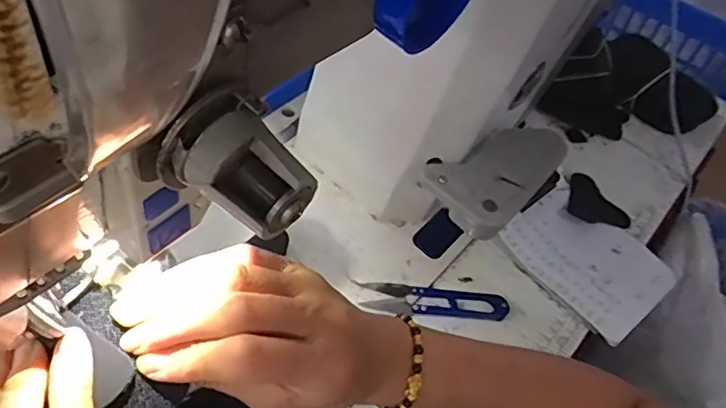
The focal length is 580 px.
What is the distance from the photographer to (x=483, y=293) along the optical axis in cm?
46.6

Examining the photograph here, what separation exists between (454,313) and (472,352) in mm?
107

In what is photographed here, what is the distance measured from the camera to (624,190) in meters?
0.54

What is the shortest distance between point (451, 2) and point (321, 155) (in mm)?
395

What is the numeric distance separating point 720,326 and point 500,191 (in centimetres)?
24.4

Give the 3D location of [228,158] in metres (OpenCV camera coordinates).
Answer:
(-0.030, -0.010, 0.128)

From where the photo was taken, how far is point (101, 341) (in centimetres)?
22.5

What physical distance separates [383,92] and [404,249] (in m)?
0.14

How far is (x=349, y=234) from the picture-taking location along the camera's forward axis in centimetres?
48.1

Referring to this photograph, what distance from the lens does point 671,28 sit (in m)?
1.06

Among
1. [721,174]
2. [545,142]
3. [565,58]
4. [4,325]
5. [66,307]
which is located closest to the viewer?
[4,325]

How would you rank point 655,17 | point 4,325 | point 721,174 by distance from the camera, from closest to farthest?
point 4,325 < point 655,17 < point 721,174

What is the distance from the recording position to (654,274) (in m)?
0.48

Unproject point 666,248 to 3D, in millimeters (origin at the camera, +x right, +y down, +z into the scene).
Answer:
(305, 44, 594)

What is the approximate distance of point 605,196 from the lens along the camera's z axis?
1.754 ft

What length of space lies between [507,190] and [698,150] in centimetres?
27.7

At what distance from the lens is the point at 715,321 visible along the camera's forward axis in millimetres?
498

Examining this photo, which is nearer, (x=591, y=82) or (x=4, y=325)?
(x=4, y=325)

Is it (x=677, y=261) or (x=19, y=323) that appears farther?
(x=677, y=261)

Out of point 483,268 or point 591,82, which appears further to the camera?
point 591,82

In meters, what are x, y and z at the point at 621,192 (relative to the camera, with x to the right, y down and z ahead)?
(0.236, -0.010, 0.538)

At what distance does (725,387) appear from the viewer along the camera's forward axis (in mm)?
458

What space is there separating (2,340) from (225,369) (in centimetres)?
7.7
